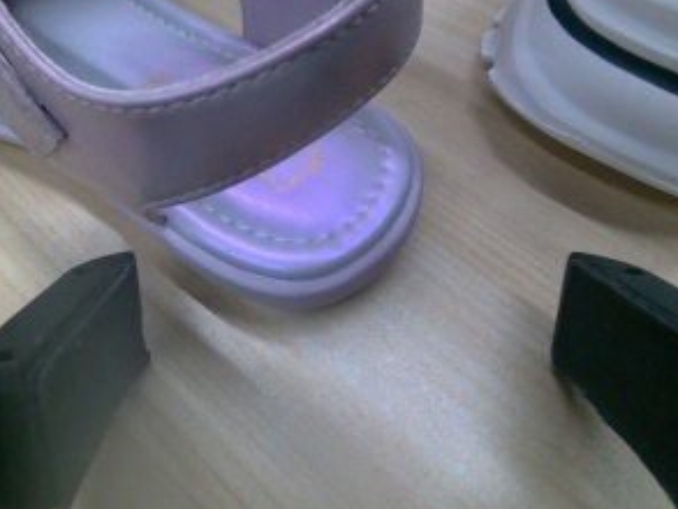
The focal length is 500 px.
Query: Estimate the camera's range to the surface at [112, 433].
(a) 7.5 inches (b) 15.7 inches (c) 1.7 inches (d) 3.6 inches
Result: (d)
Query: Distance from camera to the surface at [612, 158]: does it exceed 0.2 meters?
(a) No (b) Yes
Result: (a)
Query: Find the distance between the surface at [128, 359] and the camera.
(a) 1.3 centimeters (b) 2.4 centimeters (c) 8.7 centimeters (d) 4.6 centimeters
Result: (c)
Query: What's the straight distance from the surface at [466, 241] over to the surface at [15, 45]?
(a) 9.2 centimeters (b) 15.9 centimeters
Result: (a)
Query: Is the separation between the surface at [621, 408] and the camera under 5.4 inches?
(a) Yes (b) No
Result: (a)
